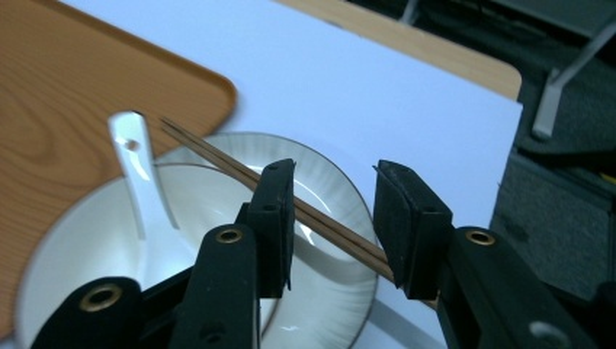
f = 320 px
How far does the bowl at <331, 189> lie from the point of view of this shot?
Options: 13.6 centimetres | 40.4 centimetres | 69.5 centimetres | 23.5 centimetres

23.5 centimetres

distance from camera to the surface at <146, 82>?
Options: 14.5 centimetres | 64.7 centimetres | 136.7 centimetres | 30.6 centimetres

30.6 centimetres

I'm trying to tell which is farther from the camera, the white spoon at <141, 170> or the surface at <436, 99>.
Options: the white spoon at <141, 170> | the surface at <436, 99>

the surface at <436, 99>

